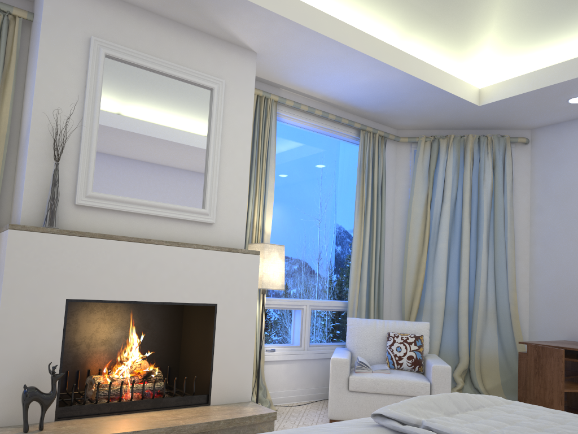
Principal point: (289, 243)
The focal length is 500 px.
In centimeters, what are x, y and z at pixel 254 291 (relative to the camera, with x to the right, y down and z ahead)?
(-22, 31, 324)

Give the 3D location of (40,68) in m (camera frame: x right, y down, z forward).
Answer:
(-1.30, -0.92, 2.62)

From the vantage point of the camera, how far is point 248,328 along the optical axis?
3.20 m

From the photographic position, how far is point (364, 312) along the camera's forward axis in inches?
171

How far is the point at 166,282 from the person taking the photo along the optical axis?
113 inches

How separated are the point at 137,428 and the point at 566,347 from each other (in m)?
2.88

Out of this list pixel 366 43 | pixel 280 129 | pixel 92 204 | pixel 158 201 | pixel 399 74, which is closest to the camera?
pixel 92 204

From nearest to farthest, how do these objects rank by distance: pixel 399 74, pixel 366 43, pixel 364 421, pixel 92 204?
pixel 364 421 → pixel 92 204 → pixel 366 43 → pixel 399 74

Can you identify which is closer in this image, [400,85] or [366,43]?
[366,43]

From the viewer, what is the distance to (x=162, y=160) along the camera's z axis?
2993mm

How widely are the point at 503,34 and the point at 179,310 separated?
3.17 m

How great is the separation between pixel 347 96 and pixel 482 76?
1.17 m

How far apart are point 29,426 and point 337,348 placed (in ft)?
7.31

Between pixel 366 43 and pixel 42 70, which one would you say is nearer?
pixel 42 70

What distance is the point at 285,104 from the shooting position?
3.98m

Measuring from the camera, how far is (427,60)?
12.8 feet

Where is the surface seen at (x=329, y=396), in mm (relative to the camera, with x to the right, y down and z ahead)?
(277, 1036, 3387)

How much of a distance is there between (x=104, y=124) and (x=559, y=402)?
3247 mm

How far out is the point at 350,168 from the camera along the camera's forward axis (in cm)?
458

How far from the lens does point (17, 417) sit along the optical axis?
2.40m

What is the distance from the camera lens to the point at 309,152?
169 inches

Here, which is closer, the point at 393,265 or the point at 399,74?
the point at 399,74

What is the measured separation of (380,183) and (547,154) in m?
1.51
